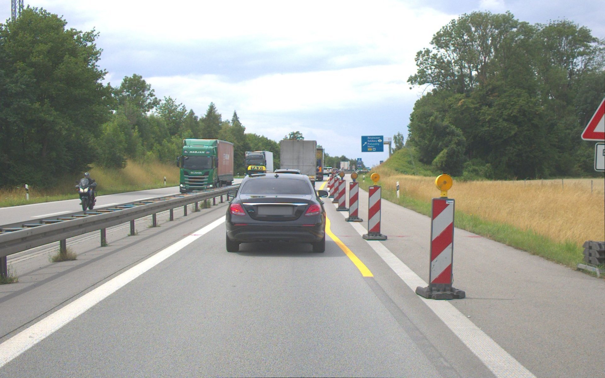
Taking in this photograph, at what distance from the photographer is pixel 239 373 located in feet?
26.7

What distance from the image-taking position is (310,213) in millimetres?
18219

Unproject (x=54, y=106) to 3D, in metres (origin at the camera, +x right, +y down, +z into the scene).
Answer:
(-17.50, -5.54, 76.99)

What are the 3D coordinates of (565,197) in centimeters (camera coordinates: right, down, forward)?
(1270, 57, 5176)

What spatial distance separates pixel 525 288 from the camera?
14.3 m

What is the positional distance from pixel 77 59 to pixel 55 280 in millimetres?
63840

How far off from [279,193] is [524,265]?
4249 millimetres

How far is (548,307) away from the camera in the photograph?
12.2 meters

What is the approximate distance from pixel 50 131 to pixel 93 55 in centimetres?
663

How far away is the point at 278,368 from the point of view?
8380 millimetres

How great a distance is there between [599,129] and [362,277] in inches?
158

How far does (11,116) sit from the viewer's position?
246 feet

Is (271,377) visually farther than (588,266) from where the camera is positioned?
No

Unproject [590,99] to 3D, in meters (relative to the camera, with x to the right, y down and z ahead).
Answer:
(4.19, -1.23, 15.56)

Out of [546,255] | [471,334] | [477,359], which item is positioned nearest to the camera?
[477,359]

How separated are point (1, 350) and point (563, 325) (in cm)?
543

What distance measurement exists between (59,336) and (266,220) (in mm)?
8642

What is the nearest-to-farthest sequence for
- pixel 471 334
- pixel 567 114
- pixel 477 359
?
pixel 477 359, pixel 471 334, pixel 567 114

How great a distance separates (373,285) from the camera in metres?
14.5

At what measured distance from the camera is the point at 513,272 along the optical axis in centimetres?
1640

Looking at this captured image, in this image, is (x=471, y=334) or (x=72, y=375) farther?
(x=471, y=334)

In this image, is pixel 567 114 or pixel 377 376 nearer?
pixel 377 376

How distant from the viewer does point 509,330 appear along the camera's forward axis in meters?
10.4
